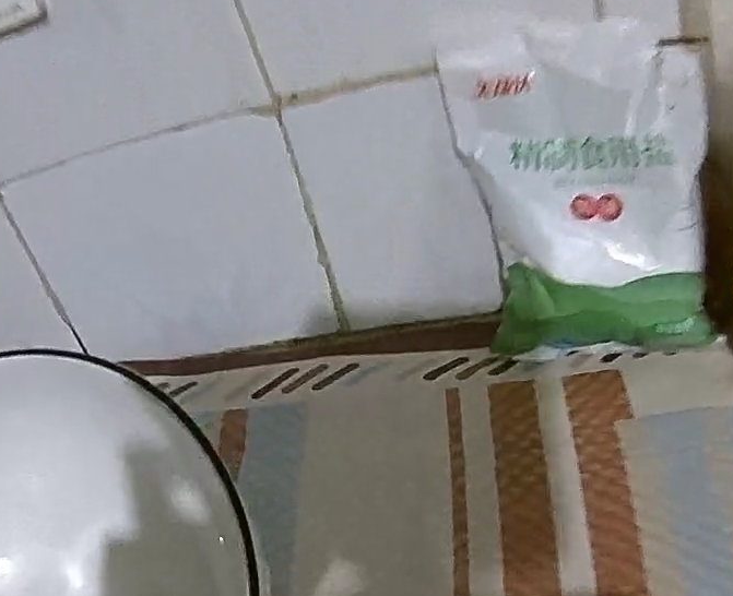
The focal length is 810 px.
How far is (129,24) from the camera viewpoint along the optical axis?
0.335 meters

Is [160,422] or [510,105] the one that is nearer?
[160,422]

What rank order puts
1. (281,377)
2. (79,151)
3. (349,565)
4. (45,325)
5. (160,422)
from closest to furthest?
1. (160,422)
2. (349,565)
3. (79,151)
4. (281,377)
5. (45,325)

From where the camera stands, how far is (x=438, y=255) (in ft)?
1.337

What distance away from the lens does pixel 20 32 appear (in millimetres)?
334

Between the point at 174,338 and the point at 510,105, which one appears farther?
the point at 174,338

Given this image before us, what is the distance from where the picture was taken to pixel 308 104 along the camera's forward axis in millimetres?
360

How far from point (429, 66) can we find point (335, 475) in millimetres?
184

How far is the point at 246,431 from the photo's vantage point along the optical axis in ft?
1.243

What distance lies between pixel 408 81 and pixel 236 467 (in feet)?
0.628

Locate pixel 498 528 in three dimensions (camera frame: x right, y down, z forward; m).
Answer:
(0.053, 0.088, 0.307)

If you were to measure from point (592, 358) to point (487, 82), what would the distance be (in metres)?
0.134

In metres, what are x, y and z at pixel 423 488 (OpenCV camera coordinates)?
(0.024, 0.078, 0.331)

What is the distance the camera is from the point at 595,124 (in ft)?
1.104

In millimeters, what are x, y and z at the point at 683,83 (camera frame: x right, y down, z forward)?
(136, -96, 322)

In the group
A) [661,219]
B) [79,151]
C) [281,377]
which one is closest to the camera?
[661,219]

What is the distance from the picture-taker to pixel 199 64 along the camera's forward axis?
1.142 feet

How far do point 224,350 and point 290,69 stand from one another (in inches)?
6.68

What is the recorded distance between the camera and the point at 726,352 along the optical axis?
1.168ft

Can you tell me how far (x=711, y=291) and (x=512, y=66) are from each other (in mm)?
136

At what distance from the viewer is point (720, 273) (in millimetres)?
350

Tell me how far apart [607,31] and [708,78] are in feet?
0.152

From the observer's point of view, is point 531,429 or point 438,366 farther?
point 438,366
